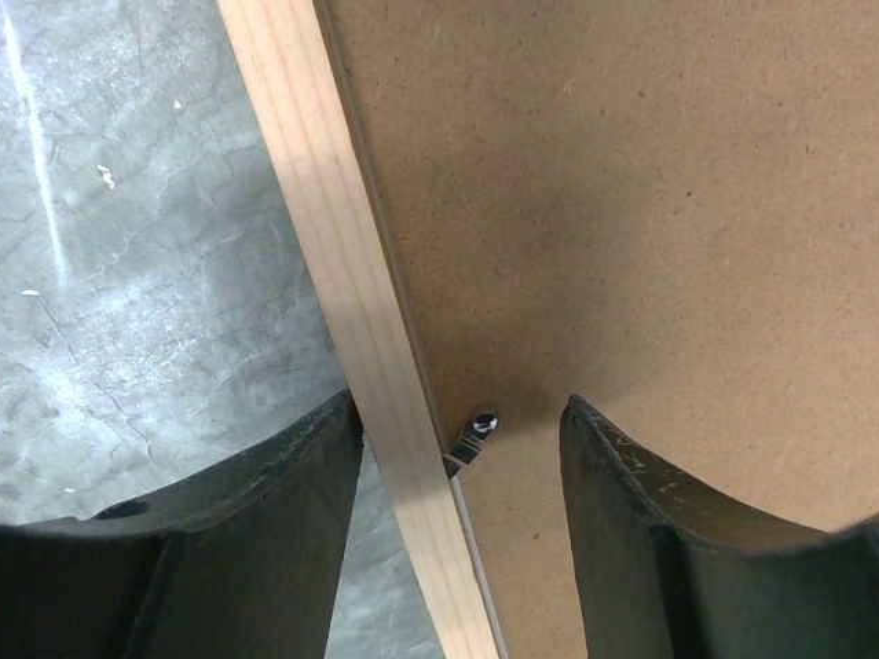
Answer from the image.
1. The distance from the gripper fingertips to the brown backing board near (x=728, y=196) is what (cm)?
around 8.4 cm
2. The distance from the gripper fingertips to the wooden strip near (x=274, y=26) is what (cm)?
around 9.0 cm
